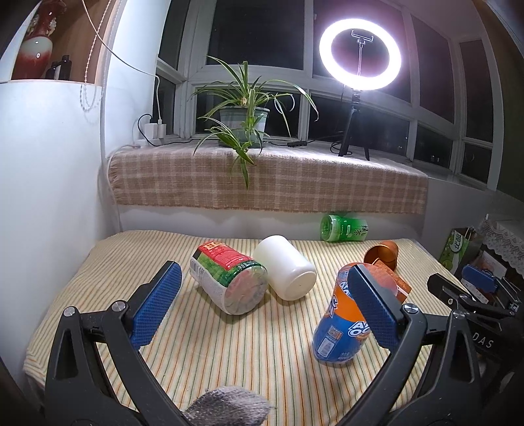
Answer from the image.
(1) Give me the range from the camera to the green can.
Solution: 443 mm
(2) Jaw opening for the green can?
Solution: 57 mm
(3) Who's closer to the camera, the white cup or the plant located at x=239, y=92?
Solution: the white cup
